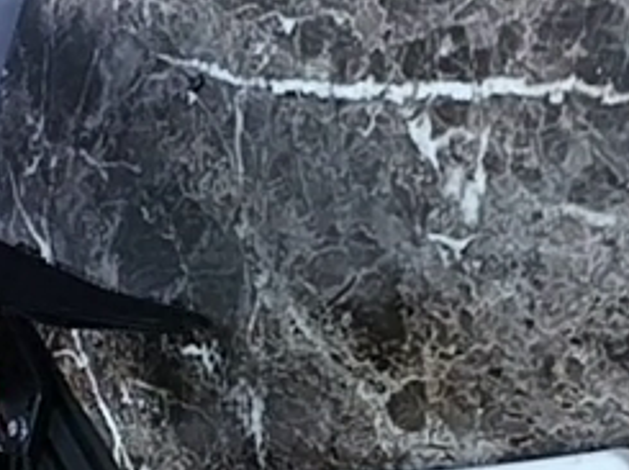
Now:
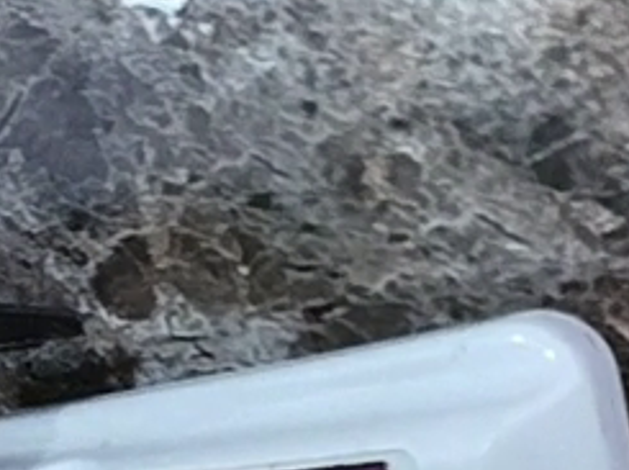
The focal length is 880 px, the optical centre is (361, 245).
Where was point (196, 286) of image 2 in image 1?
[450, 416]
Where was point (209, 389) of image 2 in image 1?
out of view
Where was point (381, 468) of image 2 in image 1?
out of view
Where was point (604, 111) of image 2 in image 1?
out of view
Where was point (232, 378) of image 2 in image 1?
out of view
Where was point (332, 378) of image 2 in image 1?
out of view
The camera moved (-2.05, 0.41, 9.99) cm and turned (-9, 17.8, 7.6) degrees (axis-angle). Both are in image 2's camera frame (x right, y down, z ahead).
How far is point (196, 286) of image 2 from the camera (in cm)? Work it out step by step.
Match in image 1: (450, 416)
Lens distortion: small
With the camera's turn undone = (450, 416) rotated by (9, -17.8, -7.6) degrees = (187, 281)
Disparity in x = 187 - 196 = -9 px, too small to triangulate
Estimated depth ≈ 15.0 cm
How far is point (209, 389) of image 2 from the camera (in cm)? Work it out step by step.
Match in image 1: out of view, so can't triangulate
Estimated depth ≈ 13.0 cm
